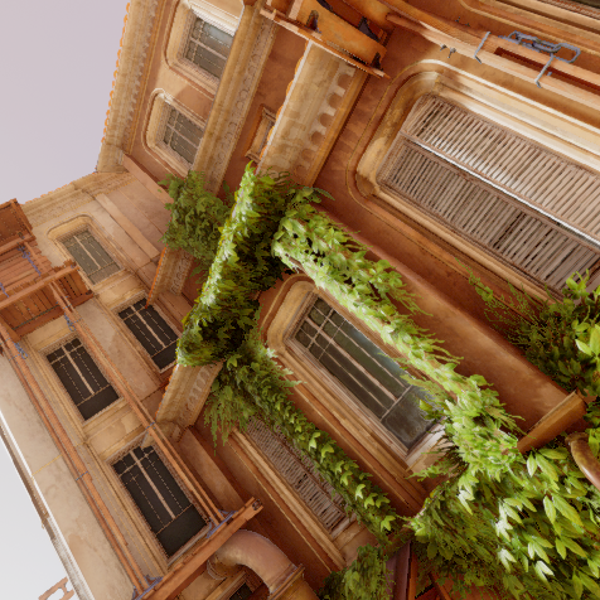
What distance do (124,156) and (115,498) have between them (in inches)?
372

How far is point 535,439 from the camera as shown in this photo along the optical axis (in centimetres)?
436

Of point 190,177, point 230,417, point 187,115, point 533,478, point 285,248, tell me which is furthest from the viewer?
point 187,115

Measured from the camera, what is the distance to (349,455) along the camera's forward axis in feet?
20.3

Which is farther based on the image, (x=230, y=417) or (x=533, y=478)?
(x=230, y=417)

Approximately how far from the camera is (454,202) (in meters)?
5.10

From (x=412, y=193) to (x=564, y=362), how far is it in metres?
2.54

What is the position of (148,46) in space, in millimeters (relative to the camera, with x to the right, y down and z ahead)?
(-4086, -6754, 10577)

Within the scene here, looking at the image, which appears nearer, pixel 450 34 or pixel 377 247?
pixel 450 34

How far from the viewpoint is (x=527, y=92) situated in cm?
431

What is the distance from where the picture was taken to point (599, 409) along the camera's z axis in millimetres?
4176

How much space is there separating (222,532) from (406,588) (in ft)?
11.1

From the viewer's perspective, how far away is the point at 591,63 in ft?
13.2

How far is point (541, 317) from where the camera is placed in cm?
451

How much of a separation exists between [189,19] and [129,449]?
10.8 metres

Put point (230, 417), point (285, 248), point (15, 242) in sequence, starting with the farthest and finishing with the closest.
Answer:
point (15, 242) > point (230, 417) > point (285, 248)

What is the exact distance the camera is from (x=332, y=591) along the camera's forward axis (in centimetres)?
627

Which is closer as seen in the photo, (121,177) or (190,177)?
(190,177)

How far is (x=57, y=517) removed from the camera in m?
7.89

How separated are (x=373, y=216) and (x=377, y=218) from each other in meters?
0.06

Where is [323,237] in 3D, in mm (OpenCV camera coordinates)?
(274, -809, 5355)

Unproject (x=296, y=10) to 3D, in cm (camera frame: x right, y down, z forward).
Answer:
(-5, -258, 371)

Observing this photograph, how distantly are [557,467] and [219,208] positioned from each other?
8071 millimetres
